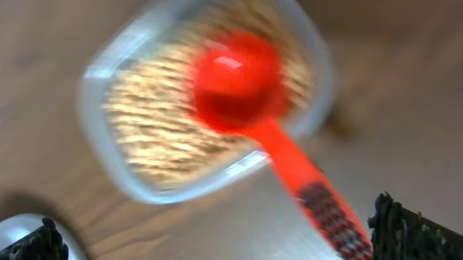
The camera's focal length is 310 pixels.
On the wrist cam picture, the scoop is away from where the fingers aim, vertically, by 0.5 centimetres up.
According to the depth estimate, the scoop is 20.3 centimetres from the camera.
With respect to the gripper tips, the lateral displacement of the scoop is 2.0 centimetres right.
